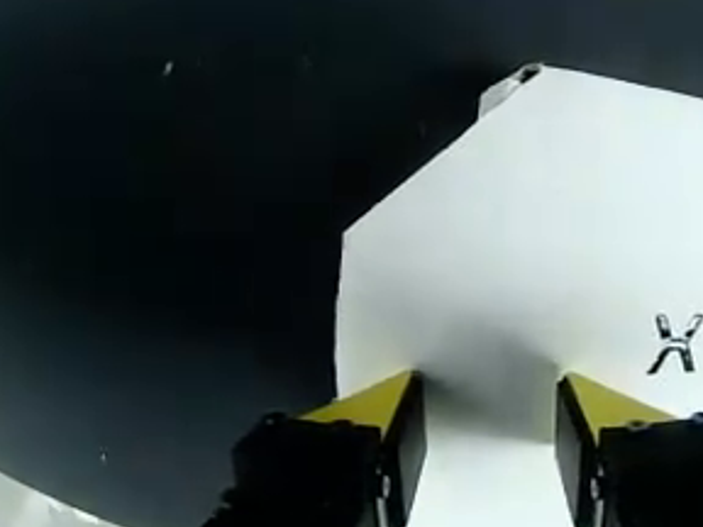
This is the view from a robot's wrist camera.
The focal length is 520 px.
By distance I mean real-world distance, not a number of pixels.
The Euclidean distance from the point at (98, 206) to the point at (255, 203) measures 5.6 cm.
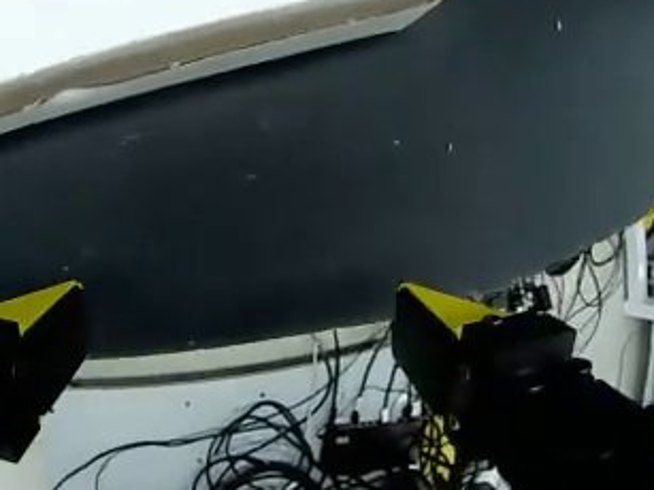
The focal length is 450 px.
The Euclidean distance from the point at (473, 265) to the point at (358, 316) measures 5.0 cm.
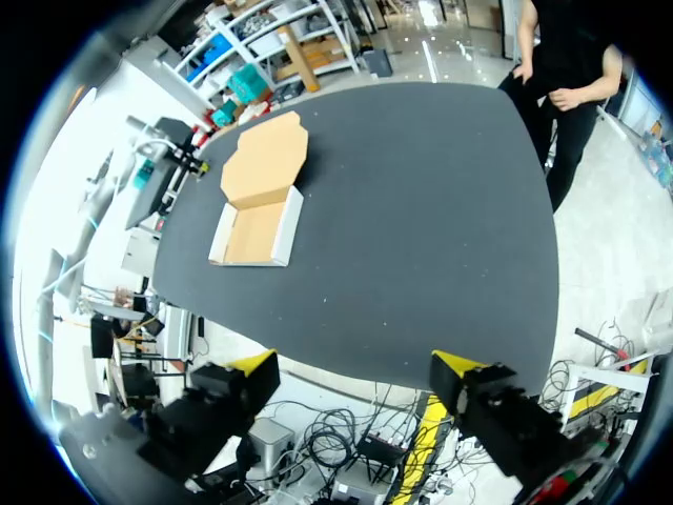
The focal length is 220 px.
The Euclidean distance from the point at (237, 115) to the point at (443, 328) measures 318.3 cm.
